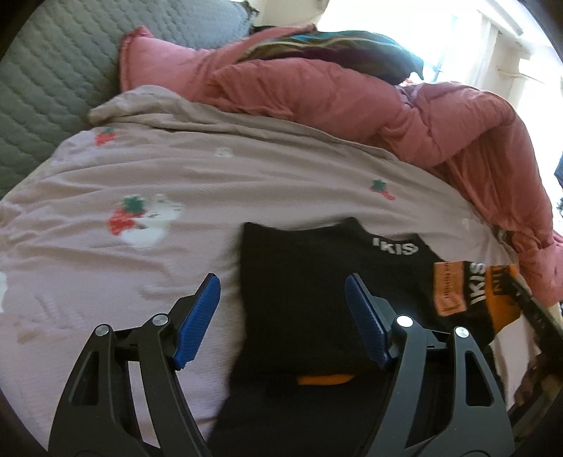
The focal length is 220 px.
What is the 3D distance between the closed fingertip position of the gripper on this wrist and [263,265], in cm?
8.8

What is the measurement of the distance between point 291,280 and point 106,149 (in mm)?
396

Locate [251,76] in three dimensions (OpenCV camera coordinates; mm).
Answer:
(-64, -311, 376)

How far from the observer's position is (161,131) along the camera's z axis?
0.368m

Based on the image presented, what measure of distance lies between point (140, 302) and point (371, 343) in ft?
0.626

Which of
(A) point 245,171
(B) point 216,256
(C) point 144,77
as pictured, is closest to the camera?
(B) point 216,256

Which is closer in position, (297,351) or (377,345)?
(377,345)

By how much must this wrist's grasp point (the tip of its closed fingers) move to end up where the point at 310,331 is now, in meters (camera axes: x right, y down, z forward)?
(0.024, 0.056, 0.036)

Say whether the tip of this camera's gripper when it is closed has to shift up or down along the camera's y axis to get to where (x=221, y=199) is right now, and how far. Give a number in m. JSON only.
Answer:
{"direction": "up", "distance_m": 0.068}

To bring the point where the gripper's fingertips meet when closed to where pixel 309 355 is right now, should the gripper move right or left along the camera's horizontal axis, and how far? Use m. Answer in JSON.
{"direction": "right", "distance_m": 0.022}

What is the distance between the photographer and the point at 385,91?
422 mm

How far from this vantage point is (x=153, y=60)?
389 mm

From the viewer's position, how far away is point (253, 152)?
38.7 cm

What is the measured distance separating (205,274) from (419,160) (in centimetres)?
53.2

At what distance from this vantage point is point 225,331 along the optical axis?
0.562 ft

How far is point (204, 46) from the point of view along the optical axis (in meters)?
0.750

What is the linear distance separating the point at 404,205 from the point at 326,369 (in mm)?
356

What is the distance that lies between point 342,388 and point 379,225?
250 millimetres

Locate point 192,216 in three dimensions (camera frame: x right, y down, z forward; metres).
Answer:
(-0.110, -0.010, 0.251)

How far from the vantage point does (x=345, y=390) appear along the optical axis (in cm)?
14.1

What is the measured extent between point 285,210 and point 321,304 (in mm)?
146

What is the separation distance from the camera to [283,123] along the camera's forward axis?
42.7 cm

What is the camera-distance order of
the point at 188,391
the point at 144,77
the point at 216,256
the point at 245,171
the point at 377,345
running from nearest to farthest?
1. the point at 377,345
2. the point at 188,391
3. the point at 216,256
4. the point at 245,171
5. the point at 144,77

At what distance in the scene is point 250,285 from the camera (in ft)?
0.645

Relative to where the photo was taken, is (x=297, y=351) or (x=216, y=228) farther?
(x=216, y=228)

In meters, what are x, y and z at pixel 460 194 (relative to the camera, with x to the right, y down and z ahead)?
(0.524, -0.088, 0.473)

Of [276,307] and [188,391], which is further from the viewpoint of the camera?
[276,307]
